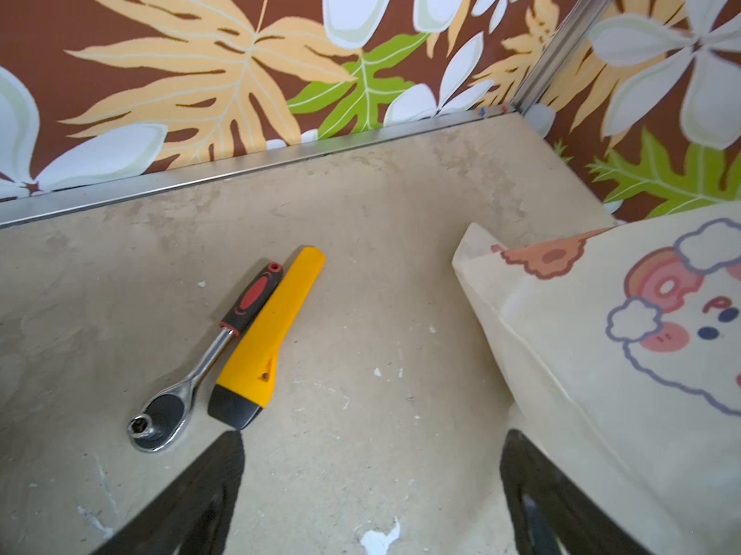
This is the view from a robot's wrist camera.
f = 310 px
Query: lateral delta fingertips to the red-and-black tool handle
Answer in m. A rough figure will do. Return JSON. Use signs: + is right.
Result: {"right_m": -0.11}
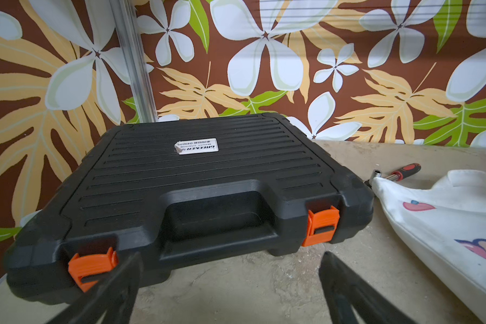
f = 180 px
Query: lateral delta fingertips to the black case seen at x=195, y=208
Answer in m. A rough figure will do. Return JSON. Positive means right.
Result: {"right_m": -0.04}
